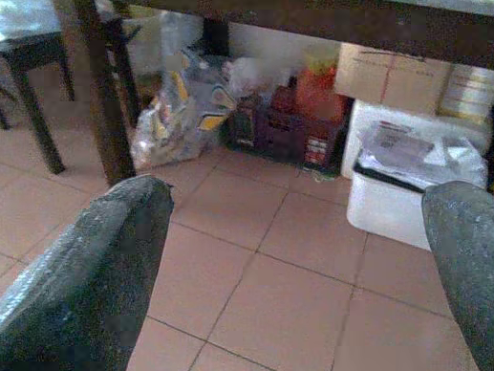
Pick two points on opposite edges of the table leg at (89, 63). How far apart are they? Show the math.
Physical size ≈ 8.9 cm
Opposite edges: (70, 69), (107, 59)
Apparent size = √((107 − 70)² + (69 − 59)²) = 38 px
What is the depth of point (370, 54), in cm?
108.4
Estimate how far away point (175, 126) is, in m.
1.258
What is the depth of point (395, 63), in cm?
107.4
